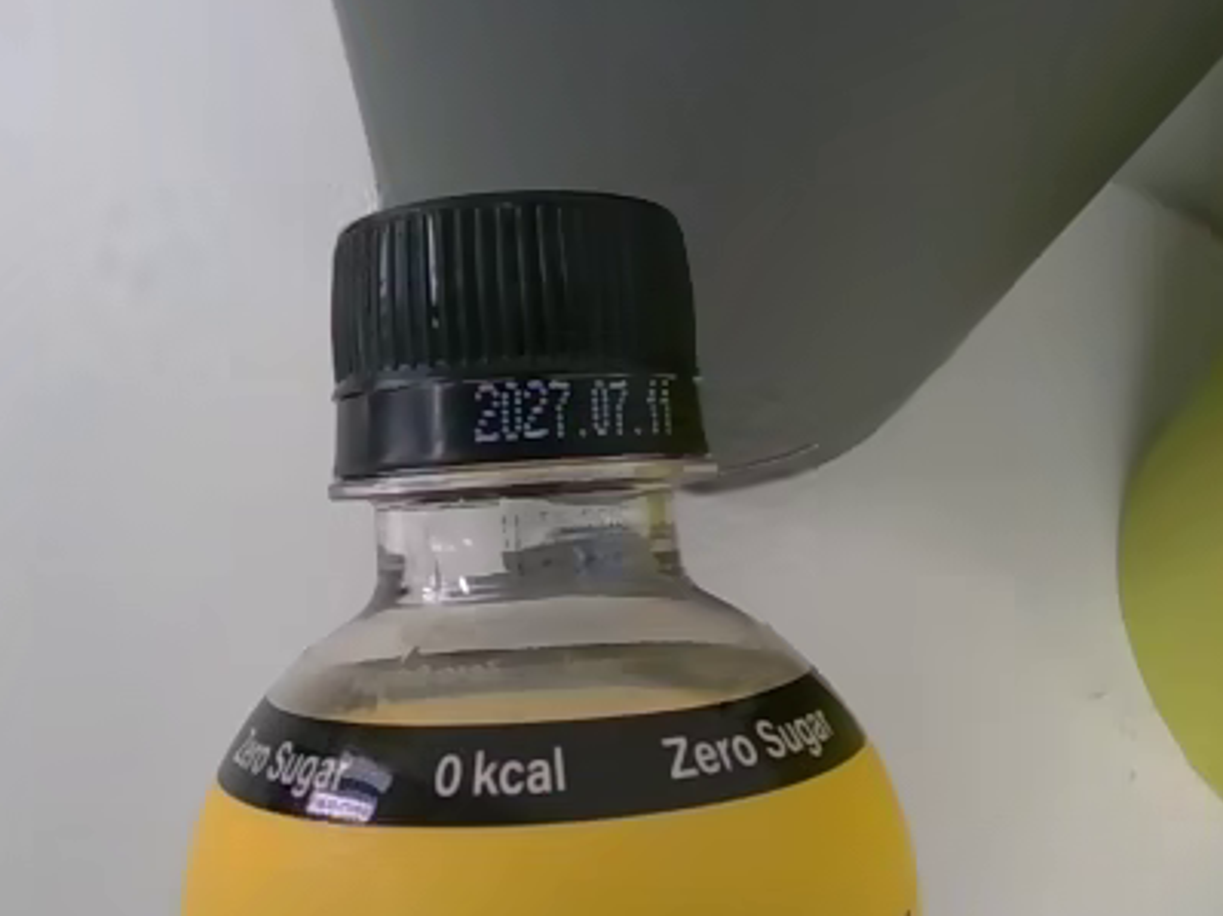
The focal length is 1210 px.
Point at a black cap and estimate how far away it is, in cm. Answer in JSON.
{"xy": [464, 326], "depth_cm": 9.9}
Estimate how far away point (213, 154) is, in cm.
34.1
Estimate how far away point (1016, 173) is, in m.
0.200
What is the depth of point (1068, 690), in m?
0.300
